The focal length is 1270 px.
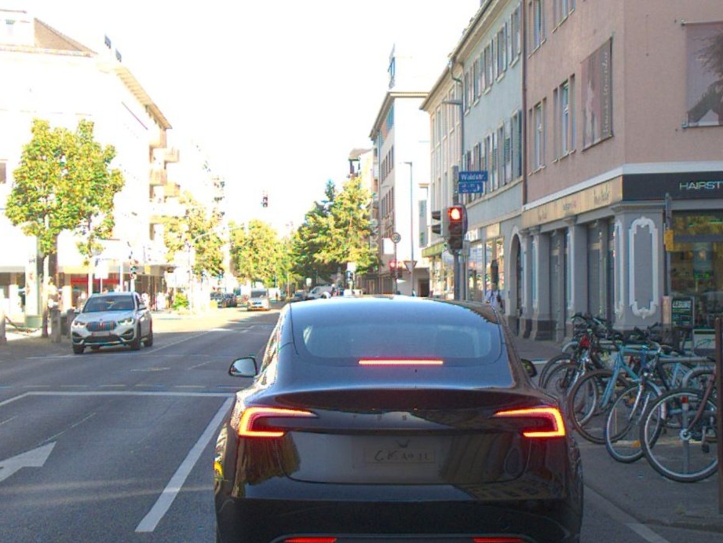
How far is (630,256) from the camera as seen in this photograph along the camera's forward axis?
1077 inches

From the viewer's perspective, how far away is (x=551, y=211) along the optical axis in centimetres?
3538

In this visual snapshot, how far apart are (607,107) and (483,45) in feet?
66.0

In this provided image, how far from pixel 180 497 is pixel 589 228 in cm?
2418

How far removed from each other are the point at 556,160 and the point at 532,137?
4.27 m

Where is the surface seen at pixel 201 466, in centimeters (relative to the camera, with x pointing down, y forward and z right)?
(162, 1108, -140)

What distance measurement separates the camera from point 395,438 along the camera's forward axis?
5.71 meters

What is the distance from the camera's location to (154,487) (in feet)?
32.3

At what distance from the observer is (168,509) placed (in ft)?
29.5

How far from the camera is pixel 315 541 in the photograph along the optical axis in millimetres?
5679

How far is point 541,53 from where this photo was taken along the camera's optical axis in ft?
122

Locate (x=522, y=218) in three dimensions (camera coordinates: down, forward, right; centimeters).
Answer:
(-165, 4088, 519)

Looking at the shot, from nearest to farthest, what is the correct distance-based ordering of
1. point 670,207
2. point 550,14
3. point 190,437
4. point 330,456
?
point 330,456
point 190,437
point 670,207
point 550,14

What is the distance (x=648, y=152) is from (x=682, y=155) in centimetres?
73

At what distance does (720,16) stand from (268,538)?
77.4 feet

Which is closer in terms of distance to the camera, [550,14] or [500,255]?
[550,14]

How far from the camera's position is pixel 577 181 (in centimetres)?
3253

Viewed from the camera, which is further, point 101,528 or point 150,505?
point 150,505

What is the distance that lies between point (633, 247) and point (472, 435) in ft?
73.2

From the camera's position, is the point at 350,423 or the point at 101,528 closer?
the point at 350,423

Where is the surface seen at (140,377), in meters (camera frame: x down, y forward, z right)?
(1.77, 22.21, -3.89)

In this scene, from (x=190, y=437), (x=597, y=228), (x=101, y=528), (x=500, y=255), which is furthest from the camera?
(x=500, y=255)

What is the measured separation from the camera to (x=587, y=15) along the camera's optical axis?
31145mm
